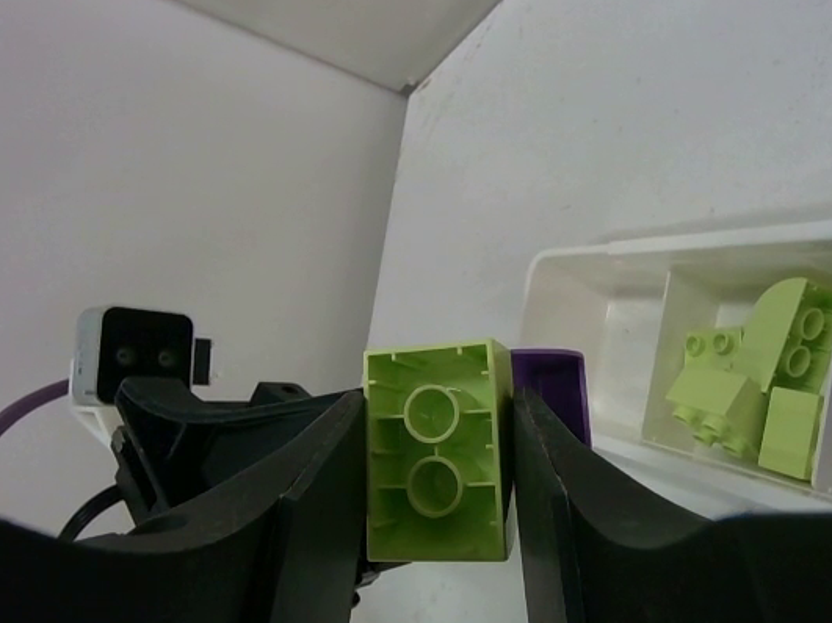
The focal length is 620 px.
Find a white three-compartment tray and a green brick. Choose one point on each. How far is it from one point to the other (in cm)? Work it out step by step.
White three-compartment tray: pixel (622, 302), depth ≈ 37.7 cm
Green brick: pixel (437, 399), depth ≈ 13.5 cm
Difference in the image plane ≈ 10.6 cm
Depth difference = 37.7 - 13.5 = 24.2 cm
Straight-line distance = √(difference in the image plane² + depth difference²) = √(10.6² + 24.2²) = 26.4 cm
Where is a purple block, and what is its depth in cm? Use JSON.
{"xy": [549, 371], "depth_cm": 17.4}
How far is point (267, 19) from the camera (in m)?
0.783
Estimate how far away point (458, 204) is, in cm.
63.0
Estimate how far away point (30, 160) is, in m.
0.692
